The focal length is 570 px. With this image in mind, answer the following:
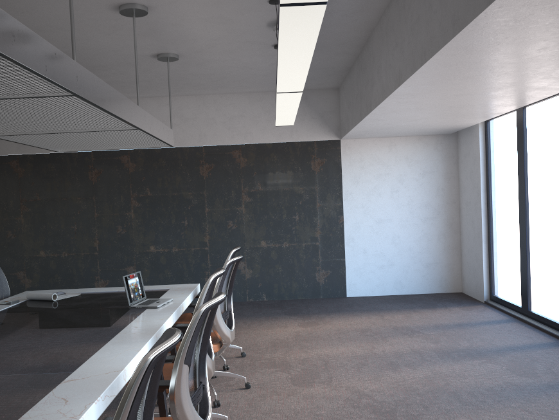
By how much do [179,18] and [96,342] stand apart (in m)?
3.16

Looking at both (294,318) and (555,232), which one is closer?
(555,232)

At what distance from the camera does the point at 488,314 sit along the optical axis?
751 centimetres

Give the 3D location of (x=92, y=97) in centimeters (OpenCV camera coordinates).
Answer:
(-120, -72, 366)

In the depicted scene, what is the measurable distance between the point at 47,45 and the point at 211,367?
2.21 m

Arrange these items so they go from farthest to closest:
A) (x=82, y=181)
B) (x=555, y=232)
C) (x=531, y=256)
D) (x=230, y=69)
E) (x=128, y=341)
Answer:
1. (x=82, y=181)
2. (x=230, y=69)
3. (x=531, y=256)
4. (x=555, y=232)
5. (x=128, y=341)

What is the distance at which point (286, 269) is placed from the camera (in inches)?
363

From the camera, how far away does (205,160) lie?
9.17m

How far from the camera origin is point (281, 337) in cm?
669

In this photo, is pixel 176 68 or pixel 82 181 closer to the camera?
pixel 176 68

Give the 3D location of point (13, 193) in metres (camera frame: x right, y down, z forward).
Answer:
(-4.31, -0.26, 9.14)

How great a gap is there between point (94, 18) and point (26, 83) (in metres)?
2.40

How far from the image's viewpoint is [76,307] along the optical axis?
4.98m

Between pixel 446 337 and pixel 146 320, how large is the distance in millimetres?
3618

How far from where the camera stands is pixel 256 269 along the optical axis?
9209mm

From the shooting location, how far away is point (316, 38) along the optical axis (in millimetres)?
3024

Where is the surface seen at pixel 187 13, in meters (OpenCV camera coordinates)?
(-0.84, -1.79, 5.22)

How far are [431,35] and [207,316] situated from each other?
2.45 metres

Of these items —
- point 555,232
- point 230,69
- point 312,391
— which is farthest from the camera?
point 230,69

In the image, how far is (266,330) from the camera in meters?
7.05

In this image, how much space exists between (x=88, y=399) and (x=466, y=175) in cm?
744

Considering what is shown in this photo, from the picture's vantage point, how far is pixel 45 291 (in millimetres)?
6073
